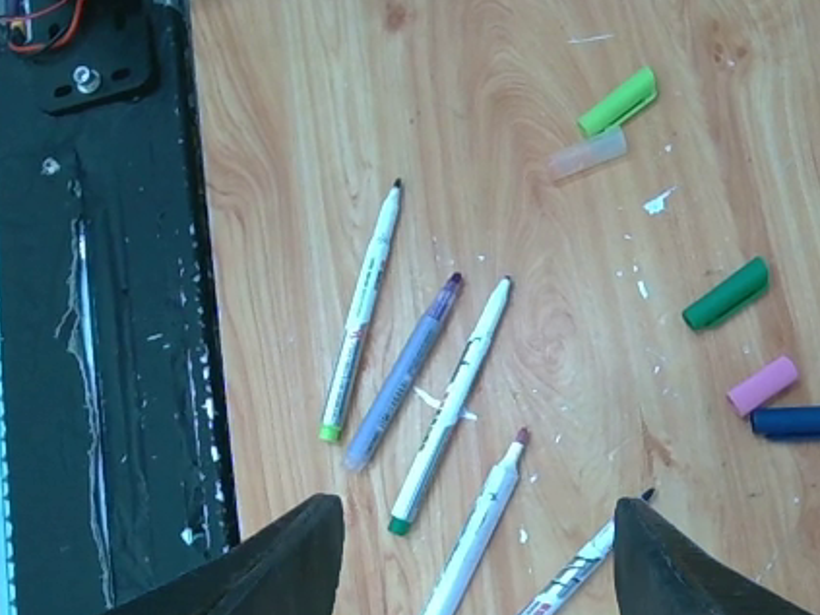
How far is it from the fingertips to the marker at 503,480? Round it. approx. 0.19 meters
